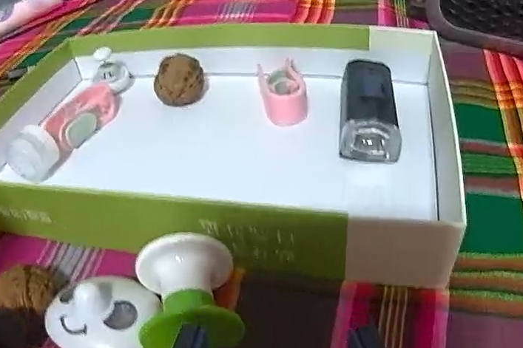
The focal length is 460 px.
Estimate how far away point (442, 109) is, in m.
0.19
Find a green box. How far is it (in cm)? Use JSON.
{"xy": [393, 246], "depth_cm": 14.3}
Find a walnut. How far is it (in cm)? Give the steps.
Pixel: (180, 83)
Edge pixels: (154, 80), (205, 80)
Apparent size = 205 - 154 = 51 px
Actual size ≈ 2.8 cm
Distance = focal length · actual size / apparent size = 460 · 2.8 / 51 = 25.3 cm
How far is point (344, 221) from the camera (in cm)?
13.9
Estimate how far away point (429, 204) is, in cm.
18.4
